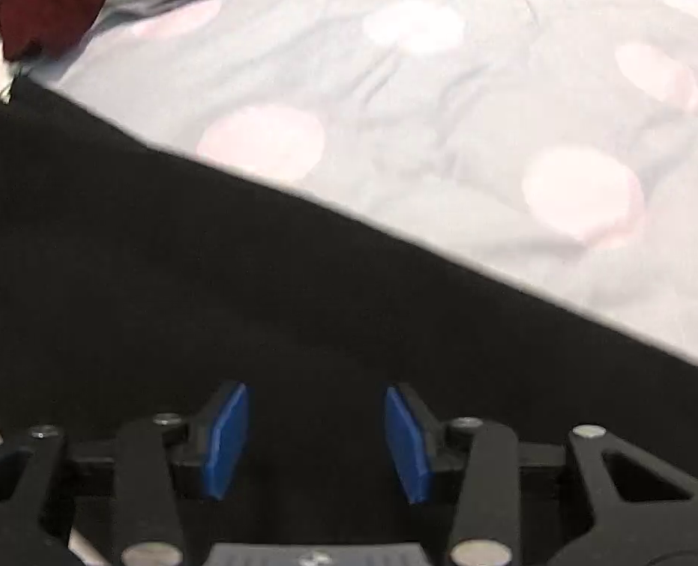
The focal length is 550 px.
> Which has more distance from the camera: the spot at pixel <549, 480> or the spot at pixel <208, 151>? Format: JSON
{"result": "spot at pixel <208, 151>"}
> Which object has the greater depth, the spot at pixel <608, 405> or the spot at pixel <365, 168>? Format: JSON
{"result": "spot at pixel <365, 168>"}
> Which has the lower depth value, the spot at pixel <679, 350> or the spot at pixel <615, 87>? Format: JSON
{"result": "spot at pixel <679, 350>"}
